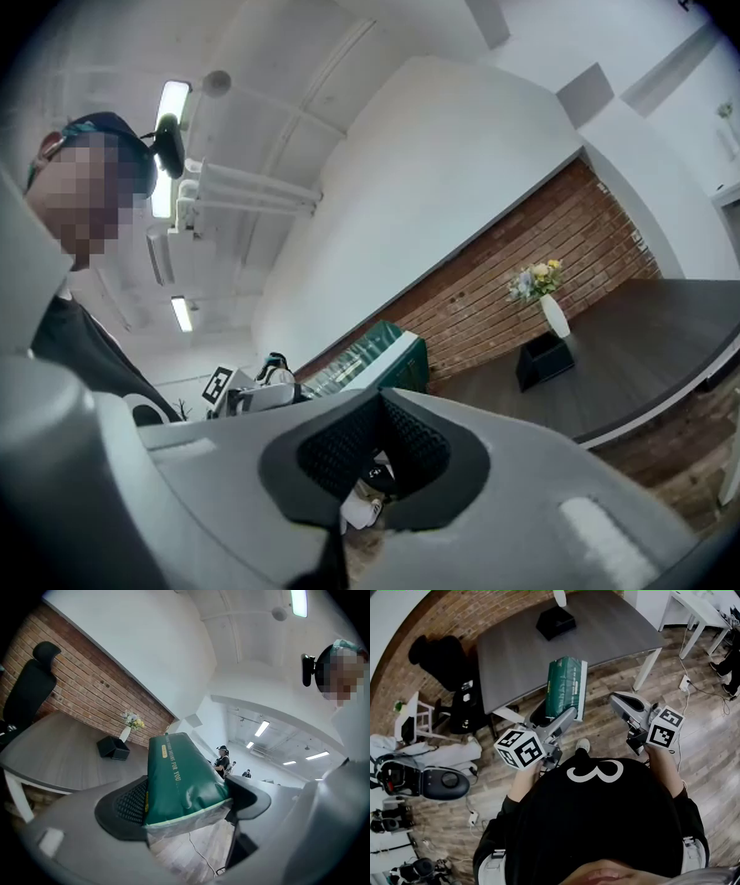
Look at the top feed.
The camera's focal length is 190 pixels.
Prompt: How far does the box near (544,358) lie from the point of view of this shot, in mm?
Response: 426 mm

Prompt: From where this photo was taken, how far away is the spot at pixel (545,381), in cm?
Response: 42.1 cm

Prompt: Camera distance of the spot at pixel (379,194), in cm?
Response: 129.8 cm

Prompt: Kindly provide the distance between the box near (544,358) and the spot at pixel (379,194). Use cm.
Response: 136.9 cm

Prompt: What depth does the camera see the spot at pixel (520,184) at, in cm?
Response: 68.9 cm

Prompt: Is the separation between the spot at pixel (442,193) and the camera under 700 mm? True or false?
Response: false

